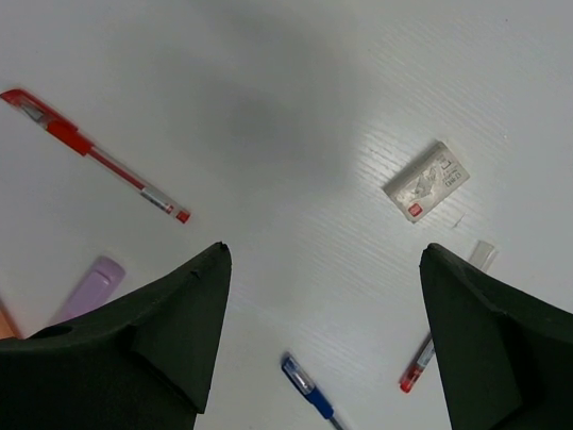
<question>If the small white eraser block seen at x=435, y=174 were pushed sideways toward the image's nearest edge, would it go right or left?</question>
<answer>right</answer>
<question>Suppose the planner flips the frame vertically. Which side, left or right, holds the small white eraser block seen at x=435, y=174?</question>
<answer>right</answer>
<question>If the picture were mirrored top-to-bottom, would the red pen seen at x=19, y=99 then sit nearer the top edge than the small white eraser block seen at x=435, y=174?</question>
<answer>no</answer>
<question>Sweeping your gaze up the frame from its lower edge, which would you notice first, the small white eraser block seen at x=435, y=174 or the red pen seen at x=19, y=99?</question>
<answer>the small white eraser block</answer>
